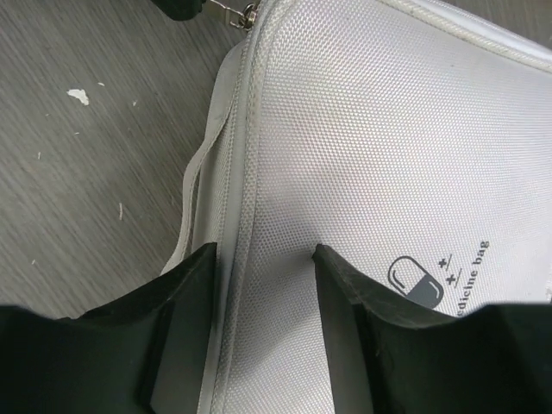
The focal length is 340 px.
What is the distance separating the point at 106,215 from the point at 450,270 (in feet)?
0.62

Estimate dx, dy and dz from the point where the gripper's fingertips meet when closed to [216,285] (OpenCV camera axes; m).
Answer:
(-0.019, 0.011, -0.019)

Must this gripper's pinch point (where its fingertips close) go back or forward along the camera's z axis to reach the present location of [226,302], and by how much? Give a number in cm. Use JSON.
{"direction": "back", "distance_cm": 2.1}

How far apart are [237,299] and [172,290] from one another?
4.1cm

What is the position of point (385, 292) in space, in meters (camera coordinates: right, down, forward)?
(0.030, 0.022, 0.091)

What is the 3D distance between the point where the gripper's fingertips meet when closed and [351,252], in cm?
3.8

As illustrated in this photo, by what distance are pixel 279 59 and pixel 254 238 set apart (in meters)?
0.07

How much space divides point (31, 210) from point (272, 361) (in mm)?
146

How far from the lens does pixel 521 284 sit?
0.21 meters

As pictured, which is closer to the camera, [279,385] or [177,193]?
[279,385]

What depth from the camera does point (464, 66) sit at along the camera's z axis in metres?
0.15

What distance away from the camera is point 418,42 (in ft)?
0.47

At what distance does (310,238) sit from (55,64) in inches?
6.11

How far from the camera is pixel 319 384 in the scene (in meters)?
0.16

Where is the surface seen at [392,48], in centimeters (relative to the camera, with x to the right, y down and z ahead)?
(5.0, -6.7, 13.8)

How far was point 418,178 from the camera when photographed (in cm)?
15.7

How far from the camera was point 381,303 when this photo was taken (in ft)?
0.27

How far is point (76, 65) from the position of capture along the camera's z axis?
17.4 cm

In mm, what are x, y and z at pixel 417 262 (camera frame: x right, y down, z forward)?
(72, 26, 167)

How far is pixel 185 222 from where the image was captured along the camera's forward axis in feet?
0.64

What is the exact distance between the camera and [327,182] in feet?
0.45

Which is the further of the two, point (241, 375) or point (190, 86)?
point (190, 86)

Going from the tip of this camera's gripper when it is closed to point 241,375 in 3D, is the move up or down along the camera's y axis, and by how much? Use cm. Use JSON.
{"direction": "down", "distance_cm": 4.9}

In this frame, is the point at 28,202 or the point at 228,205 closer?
the point at 228,205

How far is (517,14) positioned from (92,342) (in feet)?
1.25

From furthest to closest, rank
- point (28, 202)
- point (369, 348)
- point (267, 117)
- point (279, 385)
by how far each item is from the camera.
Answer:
point (28, 202), point (279, 385), point (267, 117), point (369, 348)

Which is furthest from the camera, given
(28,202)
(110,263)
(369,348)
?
(110,263)
